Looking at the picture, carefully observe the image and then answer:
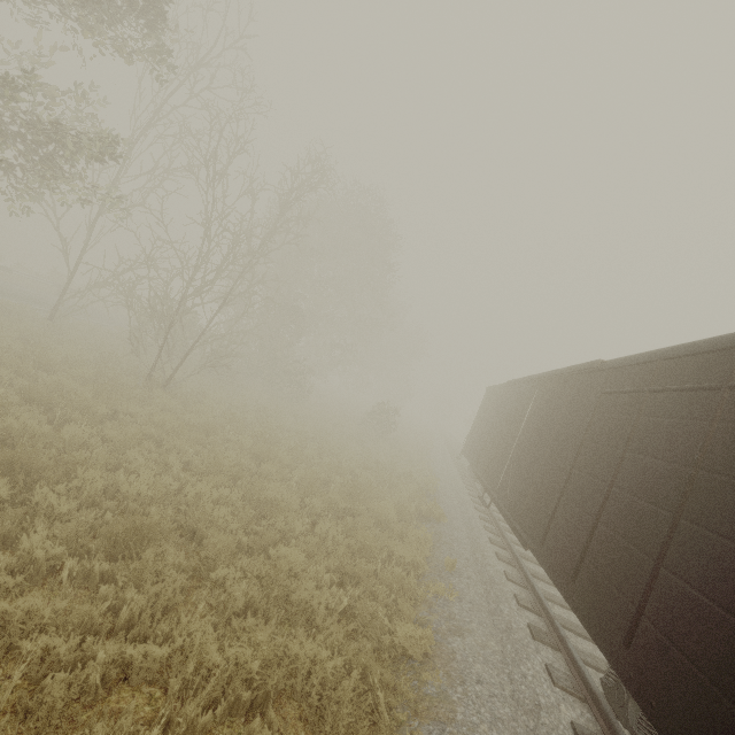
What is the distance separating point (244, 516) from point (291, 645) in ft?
9.68

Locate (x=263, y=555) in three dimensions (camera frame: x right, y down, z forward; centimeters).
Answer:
(-161, 291, 569)

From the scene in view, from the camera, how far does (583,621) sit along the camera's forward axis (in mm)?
4414

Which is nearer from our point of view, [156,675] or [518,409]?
[156,675]

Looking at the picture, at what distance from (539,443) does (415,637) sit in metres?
4.94

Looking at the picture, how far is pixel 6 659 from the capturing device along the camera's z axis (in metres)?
3.26

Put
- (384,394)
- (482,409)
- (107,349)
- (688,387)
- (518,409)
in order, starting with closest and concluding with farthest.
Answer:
(688,387) → (518,409) → (107,349) → (482,409) → (384,394)

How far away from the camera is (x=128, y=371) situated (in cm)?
1366

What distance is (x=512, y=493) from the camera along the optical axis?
8680mm

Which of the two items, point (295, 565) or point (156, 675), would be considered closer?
point (156, 675)

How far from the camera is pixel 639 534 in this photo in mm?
4098

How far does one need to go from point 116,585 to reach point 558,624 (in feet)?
22.3

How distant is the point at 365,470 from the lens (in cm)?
1327

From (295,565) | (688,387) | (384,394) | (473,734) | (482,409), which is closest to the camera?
(473,734)

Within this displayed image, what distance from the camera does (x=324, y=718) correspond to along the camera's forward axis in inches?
157

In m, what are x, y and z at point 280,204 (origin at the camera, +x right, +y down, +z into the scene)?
(-3.49, -6.54, 14.80)

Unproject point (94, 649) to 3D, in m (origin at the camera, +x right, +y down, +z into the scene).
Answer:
(-2.54, 2.62, 3.42)

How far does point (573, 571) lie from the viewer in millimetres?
4969

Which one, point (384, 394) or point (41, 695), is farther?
point (384, 394)

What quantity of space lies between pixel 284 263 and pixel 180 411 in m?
14.1

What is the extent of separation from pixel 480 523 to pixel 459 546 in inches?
104

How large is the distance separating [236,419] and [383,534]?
654 centimetres

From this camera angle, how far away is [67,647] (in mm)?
3285
